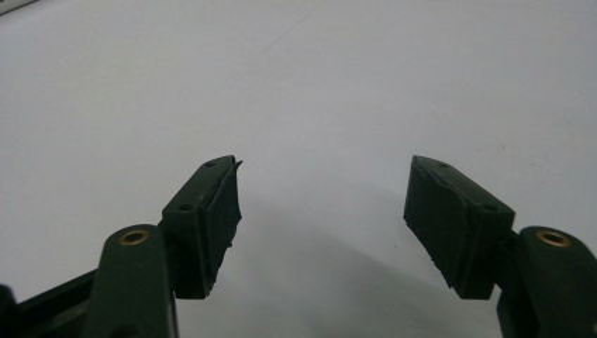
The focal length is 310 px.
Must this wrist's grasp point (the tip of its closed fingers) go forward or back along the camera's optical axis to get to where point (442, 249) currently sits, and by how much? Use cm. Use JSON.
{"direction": "back", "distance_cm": 3.3}

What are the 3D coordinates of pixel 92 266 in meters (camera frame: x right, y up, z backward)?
(-0.088, -0.042, -0.130)

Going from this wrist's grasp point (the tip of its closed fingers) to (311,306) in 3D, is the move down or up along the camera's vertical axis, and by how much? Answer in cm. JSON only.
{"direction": "down", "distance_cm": 4.3}

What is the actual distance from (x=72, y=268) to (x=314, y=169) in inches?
4.58

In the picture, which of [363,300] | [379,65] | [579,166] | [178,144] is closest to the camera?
[363,300]

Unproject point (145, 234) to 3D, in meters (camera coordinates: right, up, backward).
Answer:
(-0.033, -0.014, -0.067)

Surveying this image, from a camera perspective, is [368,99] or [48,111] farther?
[48,111]

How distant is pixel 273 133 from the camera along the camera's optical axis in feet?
0.577

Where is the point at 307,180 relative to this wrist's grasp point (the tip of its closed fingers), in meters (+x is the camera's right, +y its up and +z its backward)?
(-0.004, 0.001, -0.037)

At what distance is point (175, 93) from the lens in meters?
0.215

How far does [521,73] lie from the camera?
189 millimetres

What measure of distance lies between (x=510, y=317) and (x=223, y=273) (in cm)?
9.6

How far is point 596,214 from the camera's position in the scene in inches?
4.79

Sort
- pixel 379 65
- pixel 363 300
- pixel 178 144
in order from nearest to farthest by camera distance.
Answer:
pixel 363 300 < pixel 178 144 < pixel 379 65

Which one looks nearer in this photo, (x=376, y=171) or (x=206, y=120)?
(x=376, y=171)

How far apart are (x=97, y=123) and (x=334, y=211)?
0.556 ft

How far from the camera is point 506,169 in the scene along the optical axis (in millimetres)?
141

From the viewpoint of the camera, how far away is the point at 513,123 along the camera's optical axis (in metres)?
0.161

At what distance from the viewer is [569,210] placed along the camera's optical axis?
0.407 feet

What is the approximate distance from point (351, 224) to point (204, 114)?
119 mm

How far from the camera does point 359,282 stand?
114mm

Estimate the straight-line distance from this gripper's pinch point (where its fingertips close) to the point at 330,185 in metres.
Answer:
0.034

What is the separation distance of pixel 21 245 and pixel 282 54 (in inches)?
7.72

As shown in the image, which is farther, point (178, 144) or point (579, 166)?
point (178, 144)

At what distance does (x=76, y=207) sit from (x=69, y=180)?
2.3 centimetres

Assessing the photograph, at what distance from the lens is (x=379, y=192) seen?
14.1 cm

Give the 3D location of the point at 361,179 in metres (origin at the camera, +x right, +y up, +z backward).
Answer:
(0.030, -0.005, -0.147)
